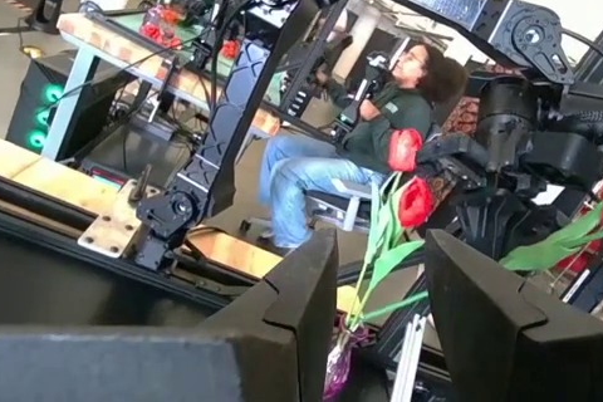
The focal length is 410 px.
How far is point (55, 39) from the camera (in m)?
3.28
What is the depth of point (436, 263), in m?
0.09
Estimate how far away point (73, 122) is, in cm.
146.4
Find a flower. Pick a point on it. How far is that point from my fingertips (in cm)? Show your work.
Where the fingertips would meet: at (385, 250), depth ≈ 11.0 cm
Flower: at (405, 138), depth ≈ 38.0 cm
Ahead = object depth − fingertip depth = 38.0 − 11.0 = 27.0 cm
Right of the fingertips ≈ 4.3 cm
Down from the fingertips ≈ -5.7 cm
Total distance = √(ahead² + right² + down²) = √(27.0² + 4.3² + (-5.7)²) = 27.9 cm
